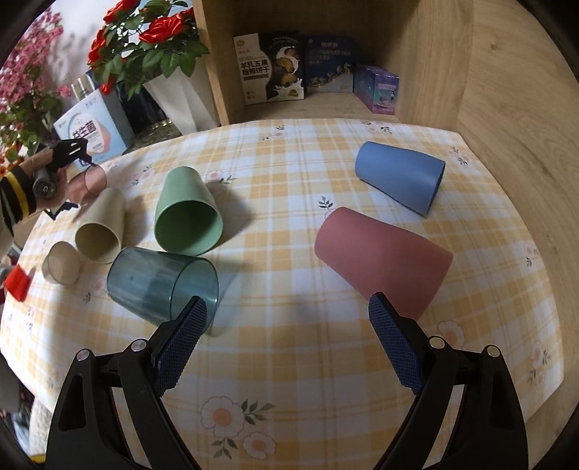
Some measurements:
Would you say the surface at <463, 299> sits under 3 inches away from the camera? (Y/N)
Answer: N
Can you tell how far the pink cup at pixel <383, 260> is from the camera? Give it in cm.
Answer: approximately 14.9 centimetres
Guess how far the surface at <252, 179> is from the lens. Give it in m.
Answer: approximately 0.305 metres
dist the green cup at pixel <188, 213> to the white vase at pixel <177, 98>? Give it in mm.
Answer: approximately 308 millimetres
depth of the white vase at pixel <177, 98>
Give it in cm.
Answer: approximately 36.1 centimetres
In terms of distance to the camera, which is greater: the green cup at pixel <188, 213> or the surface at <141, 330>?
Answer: the green cup at pixel <188, 213>
